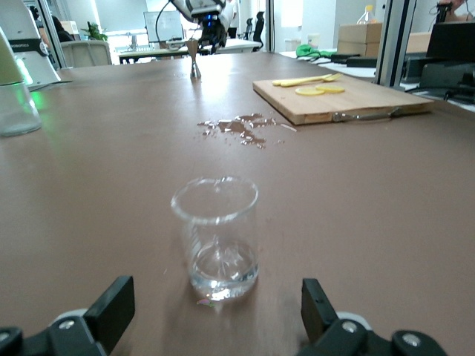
**sideways + vertical offset from gripper axis to the cup at (215, 209)
A: left by 0.9 centimeters, then down by 2.2 centimeters
B: left by 0.9 centimeters, then up by 2.2 centimeters**
B

**What's the remaining forward stroke to the cup at (215, 209)?
A: 9.5 centimeters
B: 5.0 centimeters**
A

